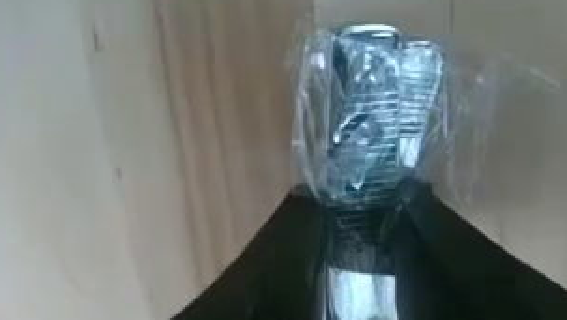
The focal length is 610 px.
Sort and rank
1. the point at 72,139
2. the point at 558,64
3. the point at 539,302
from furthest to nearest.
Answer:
the point at 72,139, the point at 558,64, the point at 539,302

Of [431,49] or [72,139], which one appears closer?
[431,49]

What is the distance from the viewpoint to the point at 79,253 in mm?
120

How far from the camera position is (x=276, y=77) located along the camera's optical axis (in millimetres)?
97

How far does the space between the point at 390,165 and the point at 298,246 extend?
23 mm

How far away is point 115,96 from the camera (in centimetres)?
10.5

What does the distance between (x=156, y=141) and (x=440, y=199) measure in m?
0.049

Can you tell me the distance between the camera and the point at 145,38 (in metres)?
0.099

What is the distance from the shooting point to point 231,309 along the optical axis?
6.4 centimetres

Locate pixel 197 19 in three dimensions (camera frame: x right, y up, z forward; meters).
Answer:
(-0.014, 0.022, 0.096)

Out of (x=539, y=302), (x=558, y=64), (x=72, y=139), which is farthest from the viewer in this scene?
(x=72, y=139)

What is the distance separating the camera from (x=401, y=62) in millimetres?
90

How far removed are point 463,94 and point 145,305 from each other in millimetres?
74

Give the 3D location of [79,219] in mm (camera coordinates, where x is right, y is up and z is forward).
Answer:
(-38, -11, 117)

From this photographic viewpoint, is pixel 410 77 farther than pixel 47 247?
No

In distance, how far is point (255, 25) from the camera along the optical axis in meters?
0.094

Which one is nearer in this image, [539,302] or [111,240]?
[539,302]

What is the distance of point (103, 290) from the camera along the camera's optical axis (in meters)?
0.123

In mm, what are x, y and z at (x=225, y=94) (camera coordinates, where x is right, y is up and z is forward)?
(-9, 11, 100)

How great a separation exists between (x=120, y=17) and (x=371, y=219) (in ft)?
0.172

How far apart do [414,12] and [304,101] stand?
2.3 cm

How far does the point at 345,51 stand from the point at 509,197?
0.119ft

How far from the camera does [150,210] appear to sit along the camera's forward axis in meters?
0.113
